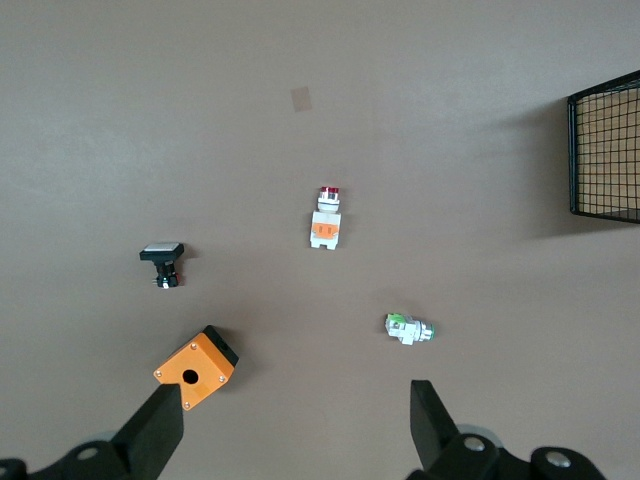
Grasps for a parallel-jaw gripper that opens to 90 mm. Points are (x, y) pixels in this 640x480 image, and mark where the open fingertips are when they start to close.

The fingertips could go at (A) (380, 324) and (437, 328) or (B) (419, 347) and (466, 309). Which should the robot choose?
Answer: A

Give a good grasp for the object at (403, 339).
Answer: [[395, 350], [417, 301]]

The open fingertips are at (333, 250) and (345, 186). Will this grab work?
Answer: No

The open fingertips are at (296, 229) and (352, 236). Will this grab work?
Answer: Yes

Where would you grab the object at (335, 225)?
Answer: [[307, 214], [347, 219]]

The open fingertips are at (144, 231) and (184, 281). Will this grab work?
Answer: No

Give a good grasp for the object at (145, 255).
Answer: [[139, 261], [193, 259]]

